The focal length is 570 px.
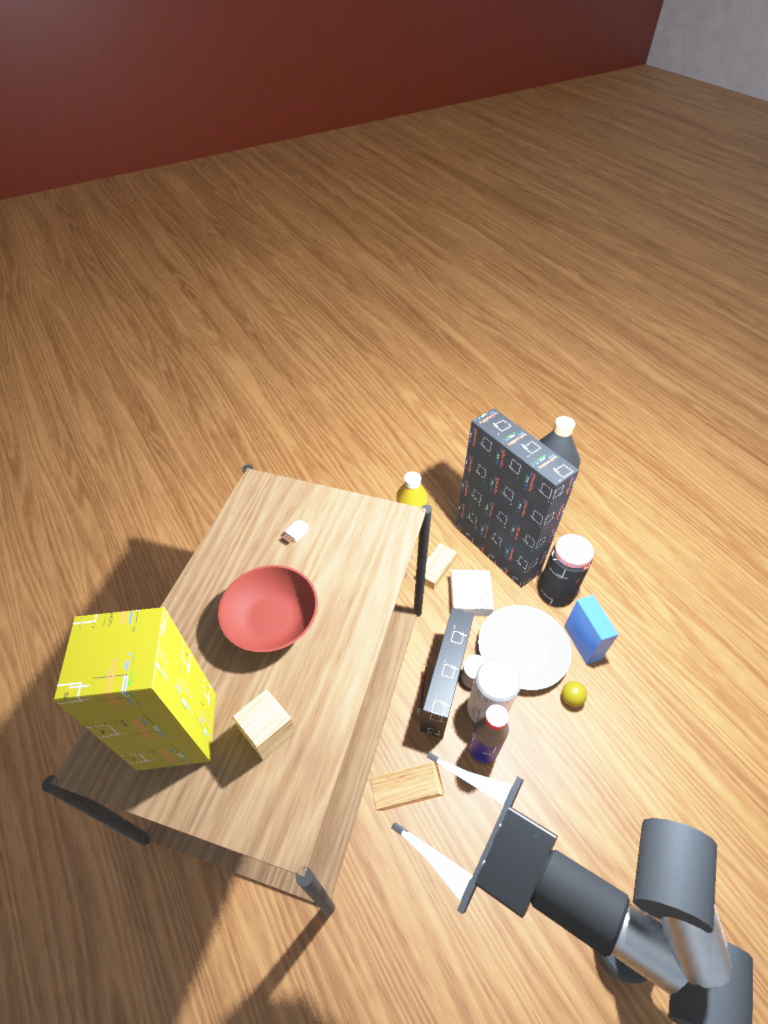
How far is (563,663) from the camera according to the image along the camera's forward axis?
0.97 meters

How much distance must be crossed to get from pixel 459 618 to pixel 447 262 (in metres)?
1.36

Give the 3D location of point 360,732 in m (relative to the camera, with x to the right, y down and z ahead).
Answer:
(-0.037, 0.350, 0.909)

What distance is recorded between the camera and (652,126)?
2.68 metres

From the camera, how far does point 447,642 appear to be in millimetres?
911

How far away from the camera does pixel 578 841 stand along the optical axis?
2.680 feet

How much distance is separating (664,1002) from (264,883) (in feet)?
1.72

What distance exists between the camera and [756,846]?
2.665 feet

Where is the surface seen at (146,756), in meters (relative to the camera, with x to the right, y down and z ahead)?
(-0.235, 0.242, 0.567)

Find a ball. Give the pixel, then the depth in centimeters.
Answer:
[574,693], 91.5 centimeters

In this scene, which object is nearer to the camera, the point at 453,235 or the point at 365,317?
the point at 365,317

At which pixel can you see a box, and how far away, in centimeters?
(512, 495), 96.1 centimeters

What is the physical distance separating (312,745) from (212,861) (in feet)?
1.12

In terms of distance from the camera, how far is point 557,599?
103.5 centimetres

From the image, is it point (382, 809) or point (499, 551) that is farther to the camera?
point (499, 551)

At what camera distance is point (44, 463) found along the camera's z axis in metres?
1.30

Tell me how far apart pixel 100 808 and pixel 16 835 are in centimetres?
26.9

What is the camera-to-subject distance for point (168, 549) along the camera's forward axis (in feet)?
3.75
